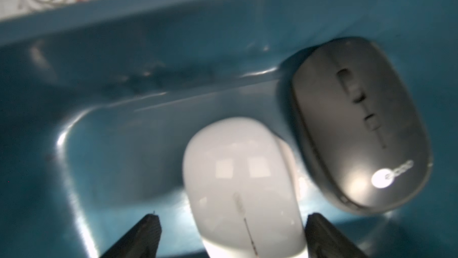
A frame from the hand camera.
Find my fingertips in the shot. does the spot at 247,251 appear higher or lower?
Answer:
The spot at 247,251 is lower in the shot.
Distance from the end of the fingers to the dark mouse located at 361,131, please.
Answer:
It measures 8.2 centimeters.
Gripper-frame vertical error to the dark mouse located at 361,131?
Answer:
It's 4.7 centimeters up.
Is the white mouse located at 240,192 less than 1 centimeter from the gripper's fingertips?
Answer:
No.
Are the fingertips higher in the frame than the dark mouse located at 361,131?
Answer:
No.
